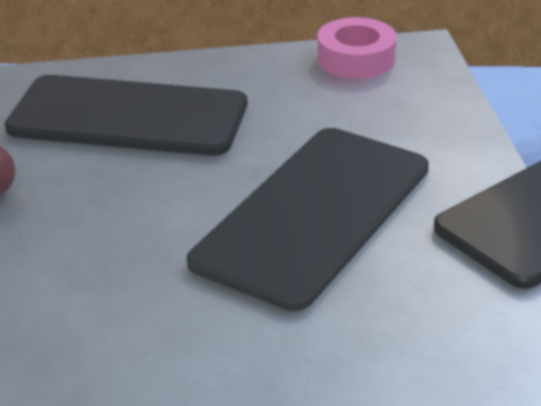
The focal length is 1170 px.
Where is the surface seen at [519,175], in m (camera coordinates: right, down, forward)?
(0.149, -0.016, 0.693)

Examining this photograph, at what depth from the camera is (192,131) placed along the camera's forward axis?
0.738 meters

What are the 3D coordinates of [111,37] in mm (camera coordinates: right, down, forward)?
(-165, -171, 1212)

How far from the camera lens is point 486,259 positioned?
0.632 m

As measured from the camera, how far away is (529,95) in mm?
784

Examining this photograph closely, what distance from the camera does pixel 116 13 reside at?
119.5cm

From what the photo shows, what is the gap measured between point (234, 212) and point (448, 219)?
122 mm

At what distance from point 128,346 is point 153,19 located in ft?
2.169

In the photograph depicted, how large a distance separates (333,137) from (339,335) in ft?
0.567

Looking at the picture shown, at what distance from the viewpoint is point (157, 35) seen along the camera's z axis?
47.56 inches

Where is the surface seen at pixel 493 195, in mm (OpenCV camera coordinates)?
(129, -4, 677)

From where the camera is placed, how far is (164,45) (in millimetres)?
1214

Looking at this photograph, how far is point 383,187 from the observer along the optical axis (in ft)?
2.250

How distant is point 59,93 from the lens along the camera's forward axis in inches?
30.71

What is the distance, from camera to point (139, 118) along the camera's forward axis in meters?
0.752

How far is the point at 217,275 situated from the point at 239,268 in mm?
12
